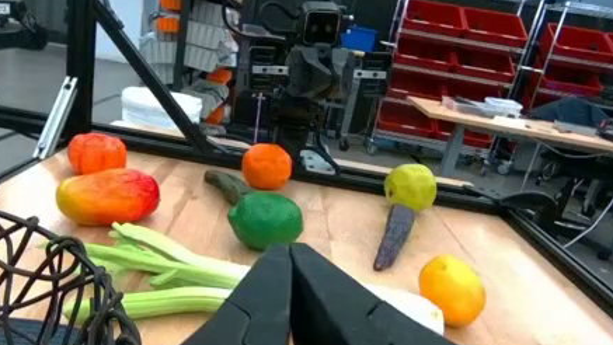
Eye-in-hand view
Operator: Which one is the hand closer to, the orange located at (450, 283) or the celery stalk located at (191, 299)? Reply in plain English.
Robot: The celery stalk sits closer.
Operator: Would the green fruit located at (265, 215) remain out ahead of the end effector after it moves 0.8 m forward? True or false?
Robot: False
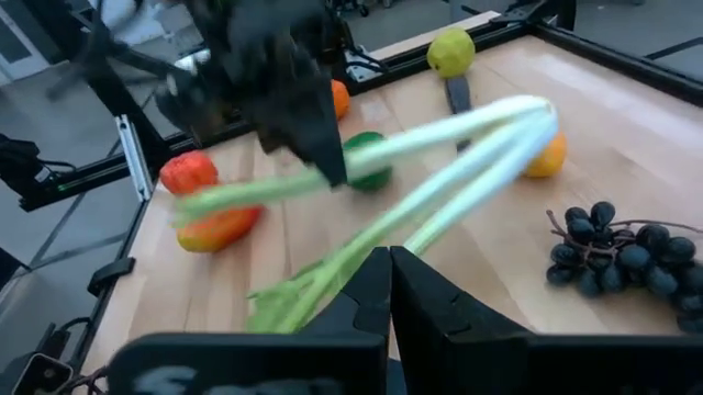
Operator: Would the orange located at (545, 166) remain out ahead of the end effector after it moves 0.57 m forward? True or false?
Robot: False
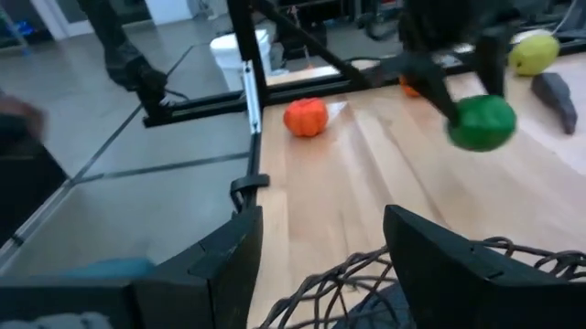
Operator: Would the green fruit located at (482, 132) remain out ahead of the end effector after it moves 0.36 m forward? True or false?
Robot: False
